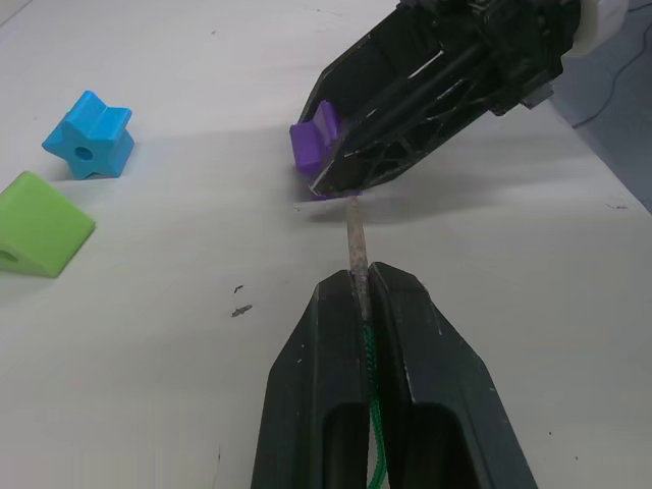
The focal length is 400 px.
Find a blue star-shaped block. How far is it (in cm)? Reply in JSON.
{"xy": [92, 138], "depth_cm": 18.0}
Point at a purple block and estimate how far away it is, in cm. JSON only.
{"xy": [313, 137], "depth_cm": 16.9}
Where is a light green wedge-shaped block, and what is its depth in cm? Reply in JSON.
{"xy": [44, 229], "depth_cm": 15.4}
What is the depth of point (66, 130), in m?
0.177
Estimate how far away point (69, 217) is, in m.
0.162
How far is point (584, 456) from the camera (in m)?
0.104
